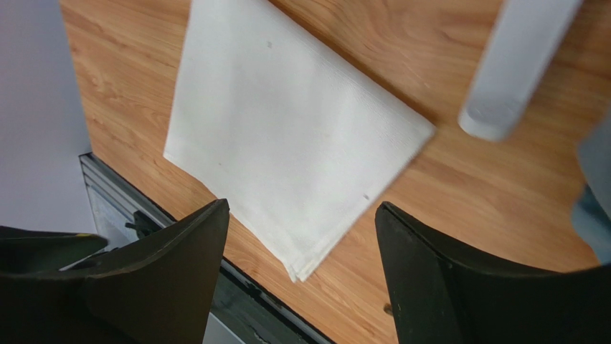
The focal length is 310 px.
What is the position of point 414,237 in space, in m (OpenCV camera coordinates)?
(0.036, 0.021, 0.097)

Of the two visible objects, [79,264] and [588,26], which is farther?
[588,26]

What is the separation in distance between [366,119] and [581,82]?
0.127m

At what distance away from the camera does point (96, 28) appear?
43.2cm

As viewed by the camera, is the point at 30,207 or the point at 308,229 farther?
the point at 30,207

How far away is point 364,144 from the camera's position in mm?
252

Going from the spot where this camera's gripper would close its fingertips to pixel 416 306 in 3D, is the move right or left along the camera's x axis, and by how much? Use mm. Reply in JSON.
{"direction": "right", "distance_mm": 37}

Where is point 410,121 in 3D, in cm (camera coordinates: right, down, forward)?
(7.9, -3.5, 22.5)

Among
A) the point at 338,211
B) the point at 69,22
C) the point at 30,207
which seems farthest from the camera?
the point at 30,207

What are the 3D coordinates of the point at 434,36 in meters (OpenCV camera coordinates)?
(0.085, -0.085, 0.197)

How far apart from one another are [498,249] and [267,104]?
0.743ft

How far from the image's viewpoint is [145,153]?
481 millimetres

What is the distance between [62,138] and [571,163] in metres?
0.767

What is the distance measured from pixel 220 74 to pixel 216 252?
0.236m

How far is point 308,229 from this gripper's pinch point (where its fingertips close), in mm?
181

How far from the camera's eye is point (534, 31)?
154mm

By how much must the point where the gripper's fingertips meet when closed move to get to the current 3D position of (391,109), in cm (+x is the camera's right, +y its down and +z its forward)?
(6.7, -6.2, 7.9)

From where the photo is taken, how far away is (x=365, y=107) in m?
0.239

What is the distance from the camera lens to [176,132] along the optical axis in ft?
1.339

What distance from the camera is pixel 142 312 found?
7.3 centimetres

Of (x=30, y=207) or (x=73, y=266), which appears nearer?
(x=73, y=266)

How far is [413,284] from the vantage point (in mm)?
99

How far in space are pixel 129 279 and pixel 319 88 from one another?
217 millimetres

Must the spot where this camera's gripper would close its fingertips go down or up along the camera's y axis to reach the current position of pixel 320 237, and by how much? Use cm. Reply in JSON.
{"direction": "down", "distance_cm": 5.3}

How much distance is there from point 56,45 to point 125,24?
0.237 meters

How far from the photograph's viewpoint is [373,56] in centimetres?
22.4

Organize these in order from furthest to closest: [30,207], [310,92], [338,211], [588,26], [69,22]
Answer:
1. [30,207]
2. [69,22]
3. [338,211]
4. [310,92]
5. [588,26]
